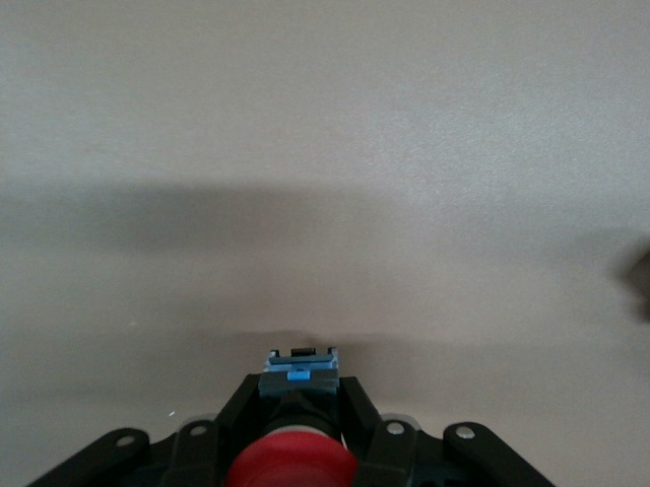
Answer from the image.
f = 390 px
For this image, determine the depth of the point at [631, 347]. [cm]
20.6 cm
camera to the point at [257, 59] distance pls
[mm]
176 mm
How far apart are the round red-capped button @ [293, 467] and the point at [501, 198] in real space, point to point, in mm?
151 mm
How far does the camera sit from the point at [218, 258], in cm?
19.3 cm
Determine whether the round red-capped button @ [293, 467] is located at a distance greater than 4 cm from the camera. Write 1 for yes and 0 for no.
1
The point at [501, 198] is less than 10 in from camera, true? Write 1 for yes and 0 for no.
1
